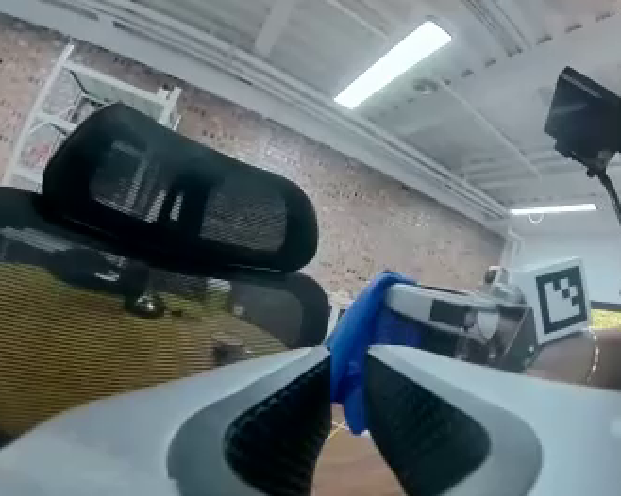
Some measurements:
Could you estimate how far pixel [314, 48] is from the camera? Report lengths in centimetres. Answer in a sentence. The distance from the camera to pixel [314, 48] is 228.0cm.
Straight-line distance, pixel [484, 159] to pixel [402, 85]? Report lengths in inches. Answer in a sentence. Between pixel [484, 159] and pixel [402, 85], the distance is 59.9in.
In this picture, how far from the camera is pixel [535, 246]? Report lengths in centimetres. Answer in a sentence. Pixel [535, 246] appears at a camera distance of 388.6cm.
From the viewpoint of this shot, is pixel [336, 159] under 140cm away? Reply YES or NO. NO
